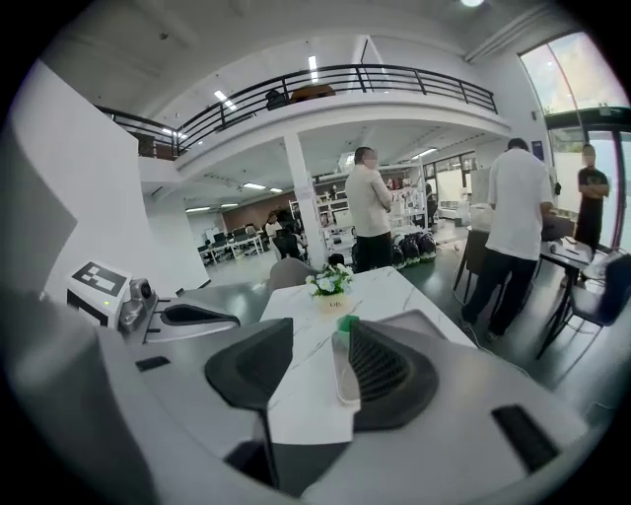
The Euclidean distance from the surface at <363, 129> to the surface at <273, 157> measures 79.7 in.
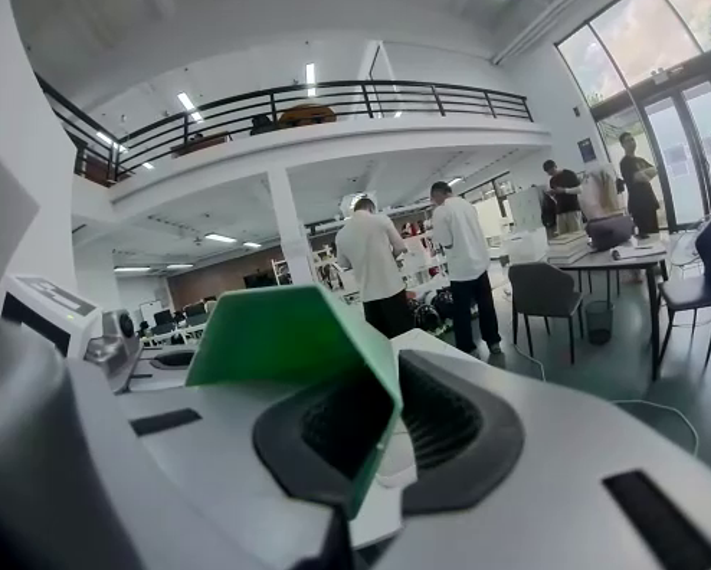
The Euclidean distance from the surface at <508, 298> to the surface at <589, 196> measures 93.2 in.
